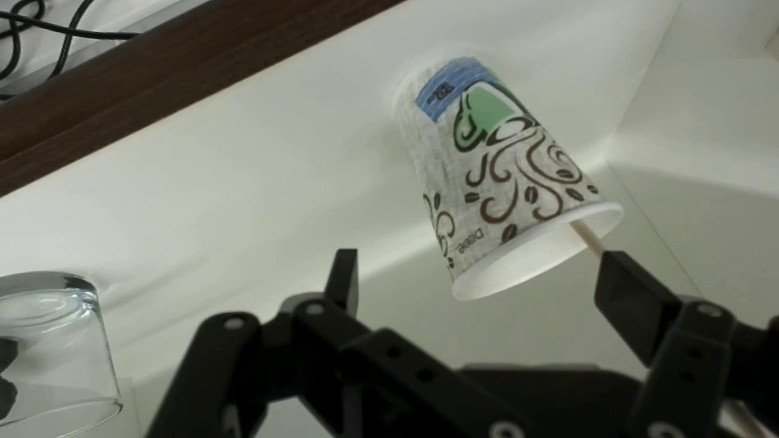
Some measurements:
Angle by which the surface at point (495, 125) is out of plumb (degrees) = 7
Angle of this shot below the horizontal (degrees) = 25
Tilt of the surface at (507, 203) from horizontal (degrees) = 84
